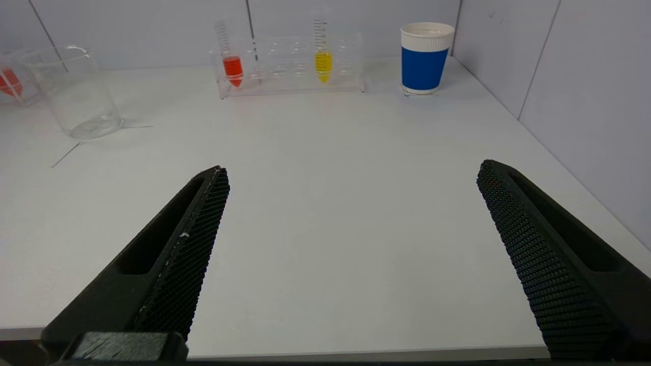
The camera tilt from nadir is 53 degrees.
